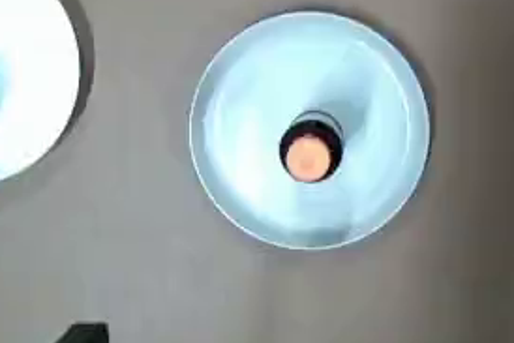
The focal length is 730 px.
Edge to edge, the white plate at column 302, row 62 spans 0.185 metres.
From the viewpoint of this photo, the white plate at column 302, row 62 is 0.566 metres away.
